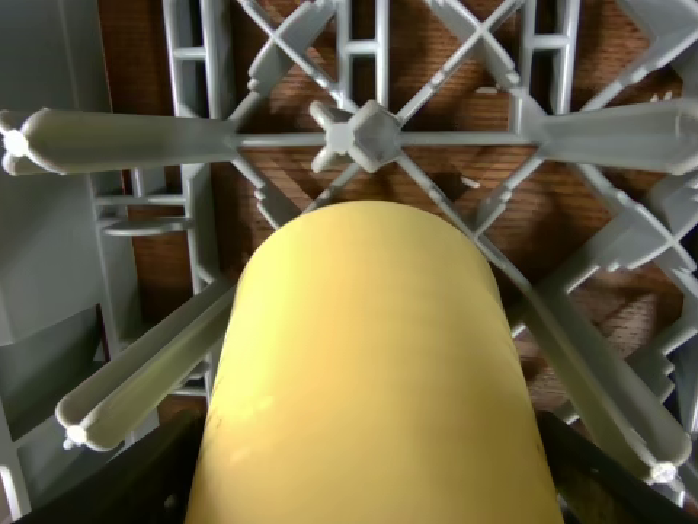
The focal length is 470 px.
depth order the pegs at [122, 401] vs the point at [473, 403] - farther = The pegs at [122, 401].
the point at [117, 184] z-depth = 6.5 inches.
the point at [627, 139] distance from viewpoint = 3.1 inches.
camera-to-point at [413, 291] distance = 3.3 inches.
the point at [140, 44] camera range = 6.3 inches.
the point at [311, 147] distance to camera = 6.1 inches.
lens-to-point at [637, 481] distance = 2.5 inches.
